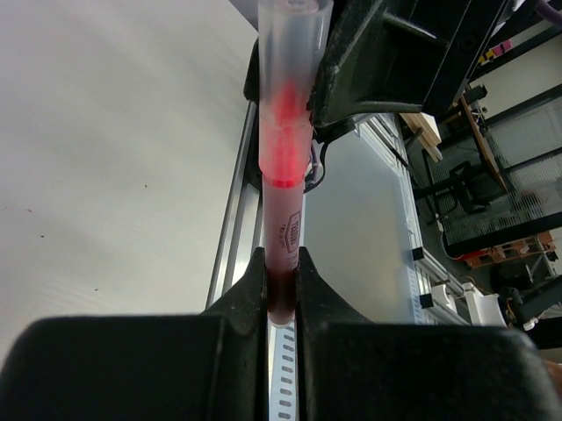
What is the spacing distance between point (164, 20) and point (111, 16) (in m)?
0.08

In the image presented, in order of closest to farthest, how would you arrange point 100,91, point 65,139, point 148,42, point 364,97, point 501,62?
point 364,97, point 65,139, point 100,91, point 148,42, point 501,62

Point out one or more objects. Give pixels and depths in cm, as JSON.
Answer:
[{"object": "pale cap", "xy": [286, 96], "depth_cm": 6.6}, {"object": "red-pink pen", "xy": [283, 230], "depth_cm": 9.7}]

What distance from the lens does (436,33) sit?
119mm

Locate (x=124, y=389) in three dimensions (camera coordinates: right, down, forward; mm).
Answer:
(-15, 16, 31)

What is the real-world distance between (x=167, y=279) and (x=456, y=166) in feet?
13.84

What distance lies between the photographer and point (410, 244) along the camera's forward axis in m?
0.81

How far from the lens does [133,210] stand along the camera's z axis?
11.91 inches

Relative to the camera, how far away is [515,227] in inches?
154.78

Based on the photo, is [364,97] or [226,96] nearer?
[364,97]

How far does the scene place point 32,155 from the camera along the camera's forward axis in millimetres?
254

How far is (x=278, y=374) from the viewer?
0.36m

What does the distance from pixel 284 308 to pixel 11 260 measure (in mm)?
204

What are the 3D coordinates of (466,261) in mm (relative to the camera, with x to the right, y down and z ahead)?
(2342, 645, 4429)

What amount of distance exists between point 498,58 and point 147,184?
16.671 ft

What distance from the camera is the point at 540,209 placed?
12.495 ft

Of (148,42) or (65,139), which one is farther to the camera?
(148,42)

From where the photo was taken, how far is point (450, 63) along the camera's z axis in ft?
0.41
